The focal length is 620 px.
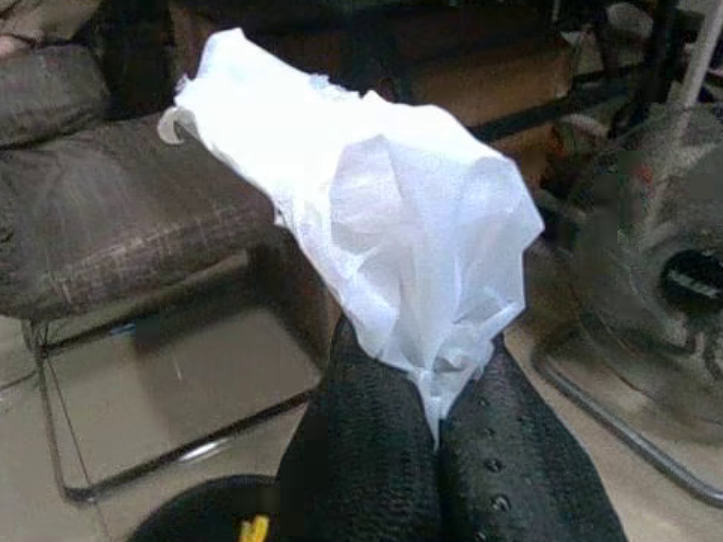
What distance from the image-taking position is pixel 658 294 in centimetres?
90.8

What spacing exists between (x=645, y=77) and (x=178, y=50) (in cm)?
97.8

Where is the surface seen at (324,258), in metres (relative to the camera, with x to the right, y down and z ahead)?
(-0.005, -0.002, 0.076)

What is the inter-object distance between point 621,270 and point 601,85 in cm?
29.8

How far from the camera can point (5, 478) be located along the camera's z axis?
0.98m

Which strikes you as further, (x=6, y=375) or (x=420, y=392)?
(x=6, y=375)

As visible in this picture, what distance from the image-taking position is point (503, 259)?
7.7 cm

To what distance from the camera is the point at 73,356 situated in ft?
3.87

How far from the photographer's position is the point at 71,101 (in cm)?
112.9

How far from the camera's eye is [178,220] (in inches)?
31.50

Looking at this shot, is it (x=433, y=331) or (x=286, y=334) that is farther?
(x=286, y=334)

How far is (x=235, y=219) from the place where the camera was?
816mm

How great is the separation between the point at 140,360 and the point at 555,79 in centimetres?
92.8

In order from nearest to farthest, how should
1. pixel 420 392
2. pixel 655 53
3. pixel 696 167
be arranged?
pixel 420 392 → pixel 696 167 → pixel 655 53

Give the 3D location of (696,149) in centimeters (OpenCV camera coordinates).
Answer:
(46.0, -16.6, 83.5)

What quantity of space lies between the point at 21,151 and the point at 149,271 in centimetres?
38.6

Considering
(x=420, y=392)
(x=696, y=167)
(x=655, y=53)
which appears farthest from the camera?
(x=655, y=53)

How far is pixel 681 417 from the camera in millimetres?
1090

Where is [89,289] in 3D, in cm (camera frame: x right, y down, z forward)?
(-32.9, 2.3, 73.6)

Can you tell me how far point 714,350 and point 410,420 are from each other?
99.4cm

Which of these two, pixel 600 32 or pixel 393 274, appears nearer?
pixel 393 274

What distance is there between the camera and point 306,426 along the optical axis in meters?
0.07

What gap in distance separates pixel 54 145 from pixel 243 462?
1.976 ft
